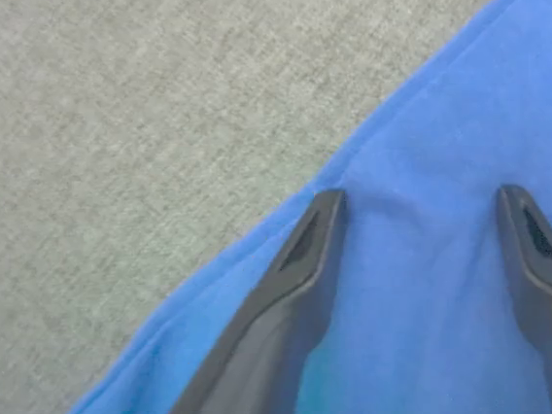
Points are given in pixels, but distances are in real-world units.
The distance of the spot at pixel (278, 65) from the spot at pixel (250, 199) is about 3.1 cm.
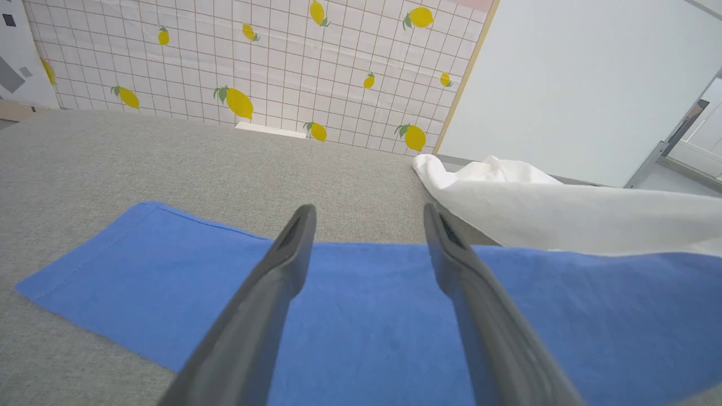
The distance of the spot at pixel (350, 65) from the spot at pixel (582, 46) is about 83.8 cm.
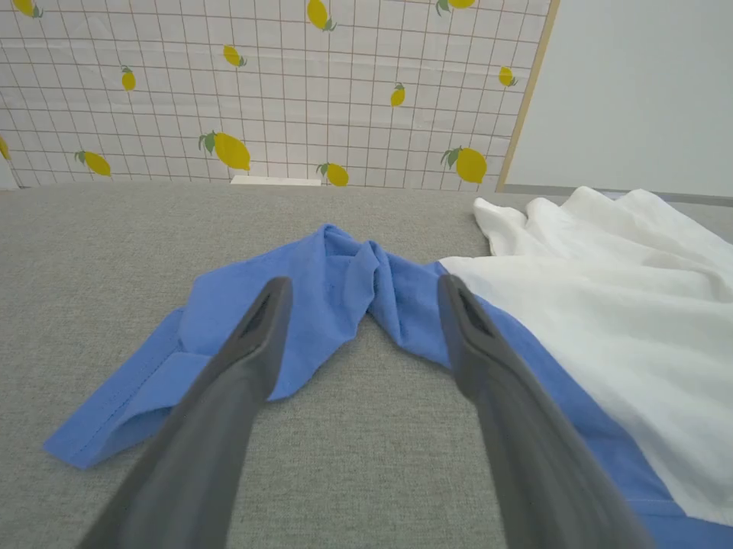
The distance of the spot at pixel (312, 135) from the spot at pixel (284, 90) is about 11.7 cm.
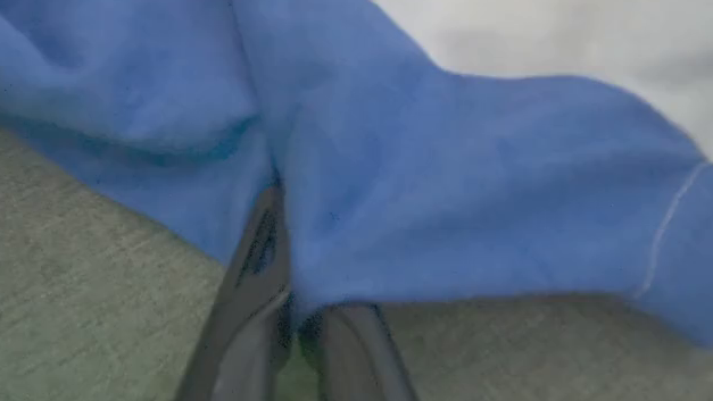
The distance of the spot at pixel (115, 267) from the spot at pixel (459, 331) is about 6.8 cm.
